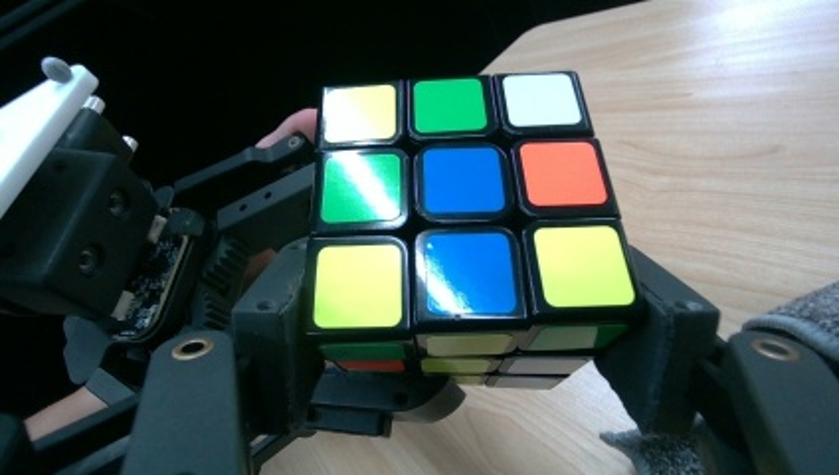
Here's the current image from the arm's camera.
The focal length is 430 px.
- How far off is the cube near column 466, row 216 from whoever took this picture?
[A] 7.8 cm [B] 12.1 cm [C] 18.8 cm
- [A]
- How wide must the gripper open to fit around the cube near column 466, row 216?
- 1.6 cm
